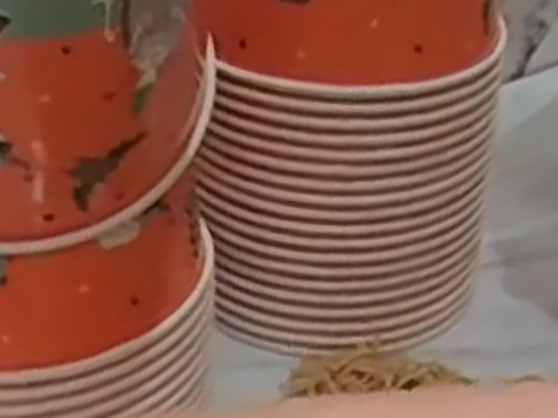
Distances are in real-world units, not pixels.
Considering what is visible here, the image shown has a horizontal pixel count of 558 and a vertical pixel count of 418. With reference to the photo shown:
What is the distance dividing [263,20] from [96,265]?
13.9 cm

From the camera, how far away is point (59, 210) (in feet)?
1.357

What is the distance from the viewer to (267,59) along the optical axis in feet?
1.706

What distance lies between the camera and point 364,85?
0.514 metres

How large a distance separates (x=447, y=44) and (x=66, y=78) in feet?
0.710

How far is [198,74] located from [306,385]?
0.552ft

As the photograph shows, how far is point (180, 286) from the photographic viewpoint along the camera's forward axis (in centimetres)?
48.1

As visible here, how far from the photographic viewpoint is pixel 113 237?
17.19 inches

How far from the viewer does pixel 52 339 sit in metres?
0.444

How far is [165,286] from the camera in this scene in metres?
0.470

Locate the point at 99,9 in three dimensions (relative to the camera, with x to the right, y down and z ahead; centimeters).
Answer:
(-5.1, -5.7, 33.7)

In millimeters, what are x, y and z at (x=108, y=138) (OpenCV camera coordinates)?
(-56, -23, 392)

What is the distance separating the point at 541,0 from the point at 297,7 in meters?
0.381

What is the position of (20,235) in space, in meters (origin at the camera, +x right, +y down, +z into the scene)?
(-0.091, 0.009, 0.417)

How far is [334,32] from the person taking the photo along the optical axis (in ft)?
1.660

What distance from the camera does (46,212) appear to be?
41.3cm
